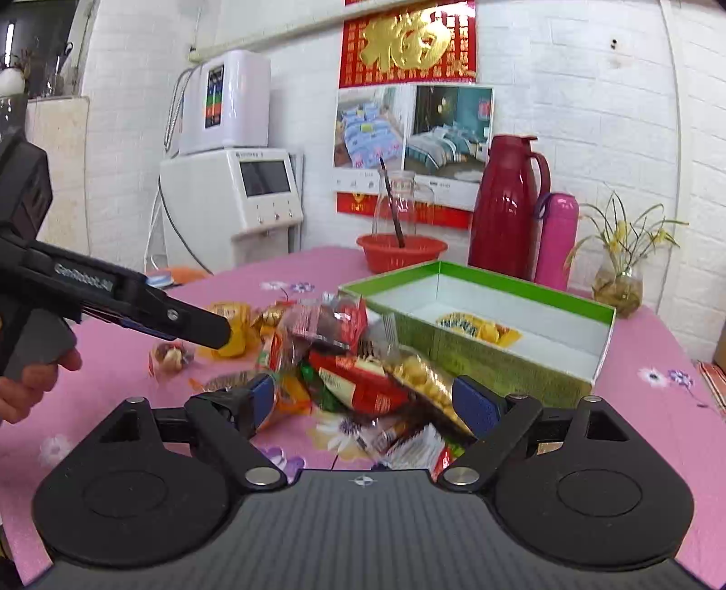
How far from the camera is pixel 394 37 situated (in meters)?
0.650

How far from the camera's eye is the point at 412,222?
2.212ft

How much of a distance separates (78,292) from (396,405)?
206mm

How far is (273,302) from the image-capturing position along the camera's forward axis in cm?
51.2

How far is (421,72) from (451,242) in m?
0.407

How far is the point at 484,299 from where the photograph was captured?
463 millimetres

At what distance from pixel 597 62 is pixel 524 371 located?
2.254 feet

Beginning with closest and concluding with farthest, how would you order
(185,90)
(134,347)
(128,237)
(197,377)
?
(197,377) < (134,347) < (185,90) < (128,237)

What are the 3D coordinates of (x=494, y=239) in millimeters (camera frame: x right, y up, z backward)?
(239, 100, -588)

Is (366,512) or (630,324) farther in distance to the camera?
(630,324)

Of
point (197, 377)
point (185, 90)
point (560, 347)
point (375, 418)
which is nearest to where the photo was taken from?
point (375, 418)

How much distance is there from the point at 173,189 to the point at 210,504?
3.473ft

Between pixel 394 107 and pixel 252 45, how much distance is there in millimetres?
573

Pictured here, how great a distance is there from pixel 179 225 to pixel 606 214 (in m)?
1.114

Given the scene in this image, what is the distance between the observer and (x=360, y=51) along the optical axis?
704 millimetres

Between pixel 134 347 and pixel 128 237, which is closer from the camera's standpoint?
pixel 134 347

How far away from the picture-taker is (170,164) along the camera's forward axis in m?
0.857

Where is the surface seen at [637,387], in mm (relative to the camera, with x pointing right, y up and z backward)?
(316, -108, -286)

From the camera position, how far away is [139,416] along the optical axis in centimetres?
6.7

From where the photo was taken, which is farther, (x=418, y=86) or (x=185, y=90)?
(x=185, y=90)

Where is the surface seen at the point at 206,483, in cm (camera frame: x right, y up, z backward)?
(-2.8, -3.4, -4.9)

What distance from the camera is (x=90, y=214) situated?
775 mm

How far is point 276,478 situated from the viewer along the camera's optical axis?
0.054 m
